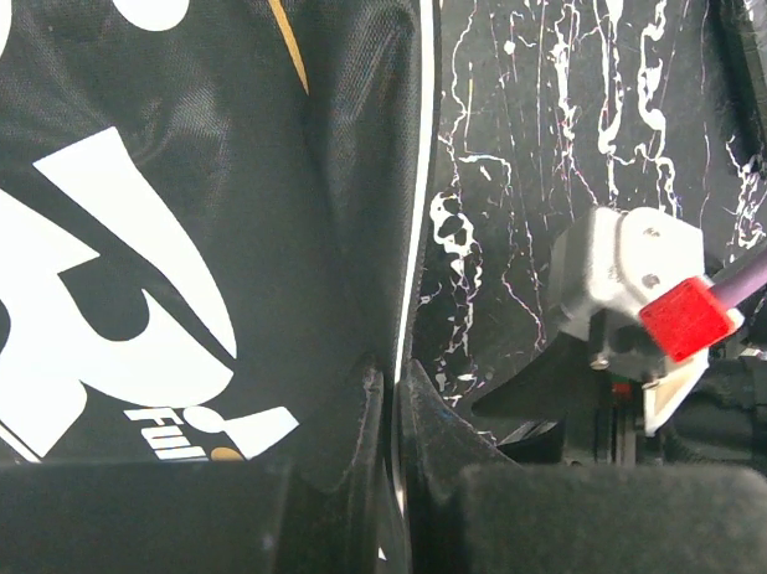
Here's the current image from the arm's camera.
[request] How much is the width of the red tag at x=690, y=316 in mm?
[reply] ~20 mm
